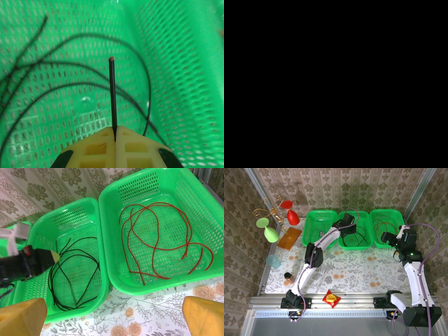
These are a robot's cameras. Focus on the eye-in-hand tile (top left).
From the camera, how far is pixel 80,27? It's about 18.3 cm away.
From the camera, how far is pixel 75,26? It's about 18.1 cm away.
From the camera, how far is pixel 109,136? It's about 7.8 cm away.
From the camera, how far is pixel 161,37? It's about 18.4 cm away.
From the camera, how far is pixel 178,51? It's about 17.0 cm away.
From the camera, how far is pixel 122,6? It's about 21.2 cm away.
